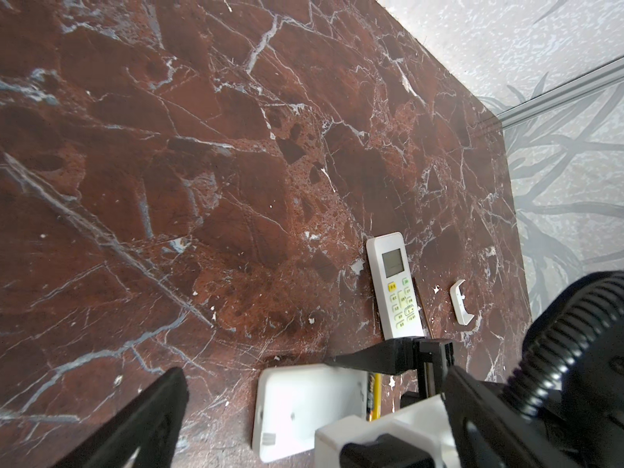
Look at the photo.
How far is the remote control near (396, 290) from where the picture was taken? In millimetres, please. roughly 286 mm
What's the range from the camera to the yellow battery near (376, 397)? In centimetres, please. roughly 24.6 cm
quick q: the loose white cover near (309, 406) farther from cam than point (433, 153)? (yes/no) no
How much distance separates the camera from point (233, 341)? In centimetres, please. roughly 19.2 cm
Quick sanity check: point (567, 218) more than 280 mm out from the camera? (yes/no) yes
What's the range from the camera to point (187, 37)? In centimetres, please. roughly 20.6 cm
